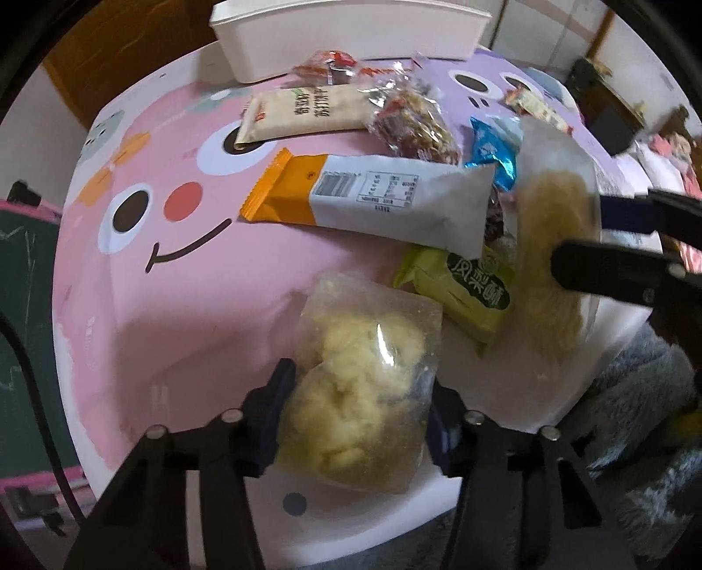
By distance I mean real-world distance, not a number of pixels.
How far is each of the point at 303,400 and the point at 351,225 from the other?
0.267 ft

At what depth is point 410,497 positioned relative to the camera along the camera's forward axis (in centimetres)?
10.7

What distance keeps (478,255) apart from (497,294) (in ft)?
0.098

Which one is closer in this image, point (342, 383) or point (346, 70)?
point (342, 383)

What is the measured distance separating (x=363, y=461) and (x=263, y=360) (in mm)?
70

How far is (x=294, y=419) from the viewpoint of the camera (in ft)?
0.301

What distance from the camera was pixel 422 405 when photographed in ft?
0.296

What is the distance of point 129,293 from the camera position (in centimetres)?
13.8

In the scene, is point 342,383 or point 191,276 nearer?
point 342,383

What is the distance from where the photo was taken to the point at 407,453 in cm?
8.7

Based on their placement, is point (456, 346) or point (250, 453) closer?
point (250, 453)

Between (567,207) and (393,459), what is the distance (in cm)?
11.0

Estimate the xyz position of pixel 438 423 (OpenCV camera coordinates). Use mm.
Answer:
(29, 41, 78)

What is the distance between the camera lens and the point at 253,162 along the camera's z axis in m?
0.164

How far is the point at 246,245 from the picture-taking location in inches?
5.74

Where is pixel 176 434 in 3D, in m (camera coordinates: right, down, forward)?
(-0.057, 0.045, 0.067)

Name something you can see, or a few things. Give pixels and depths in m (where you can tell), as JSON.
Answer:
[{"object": "tablecloth", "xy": [184, 307], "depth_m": 0.136}, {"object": "orange-and-white packet", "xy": [368, 197], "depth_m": 0.116}, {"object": "nut bar", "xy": [412, 122], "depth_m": 0.137}, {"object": "beige packet", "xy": [303, 114], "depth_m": 0.160}, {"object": "green packet", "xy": [464, 285], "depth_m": 0.117}, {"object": "white bin", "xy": [351, 34]}]

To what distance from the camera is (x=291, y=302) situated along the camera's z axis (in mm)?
137
